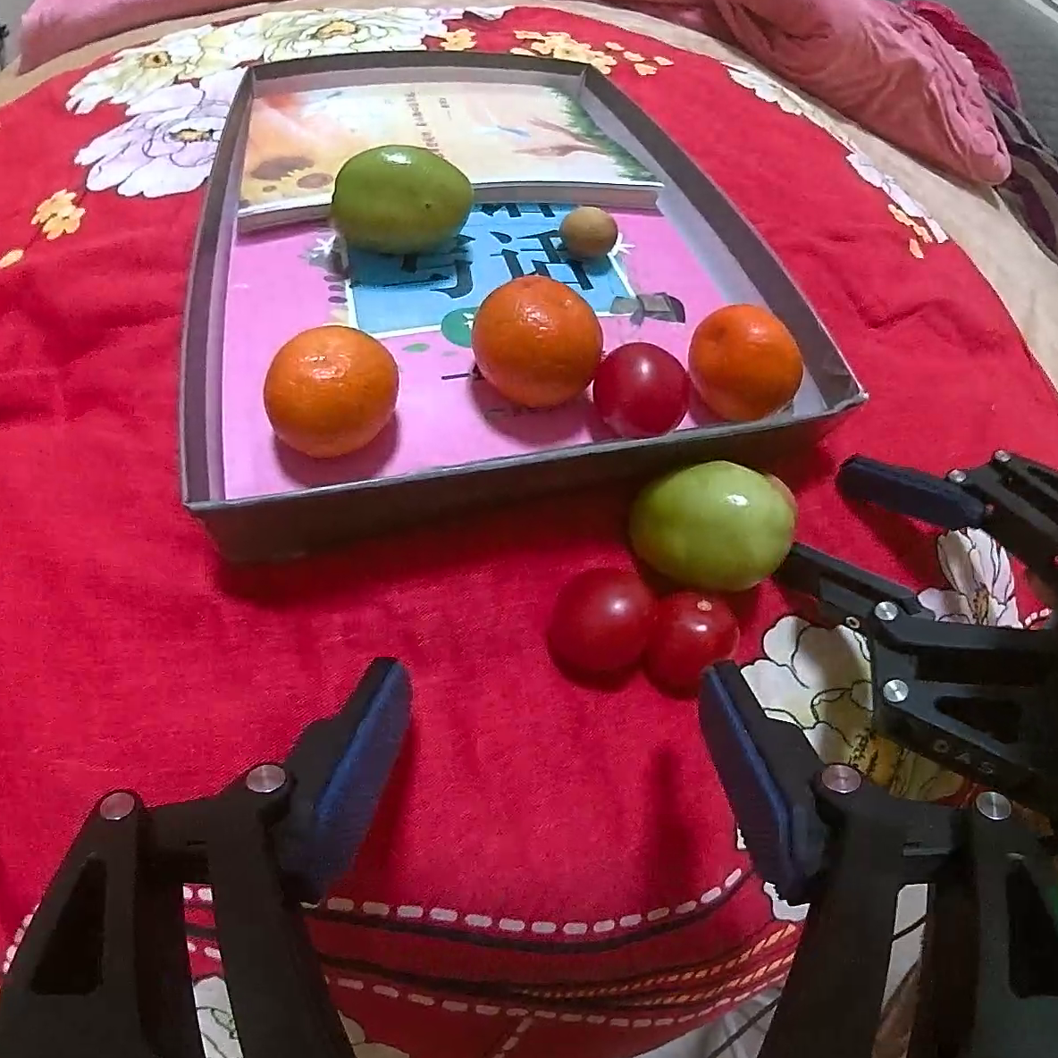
the big green fruit near (712,524) measured width ... 47 mm
camera depth of the big green fruit near (712,524) ... 148 mm
